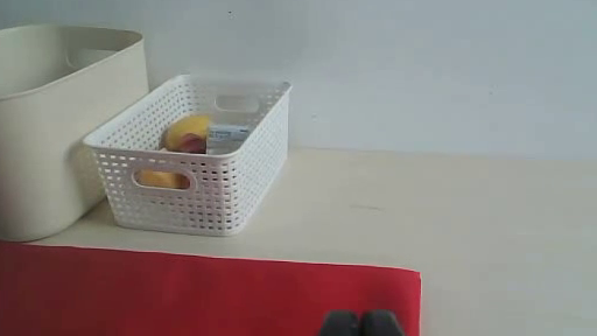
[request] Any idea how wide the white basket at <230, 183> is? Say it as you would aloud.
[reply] Twenty-one centimetres
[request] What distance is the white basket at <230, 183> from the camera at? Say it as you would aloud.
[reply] Fifty-two centimetres
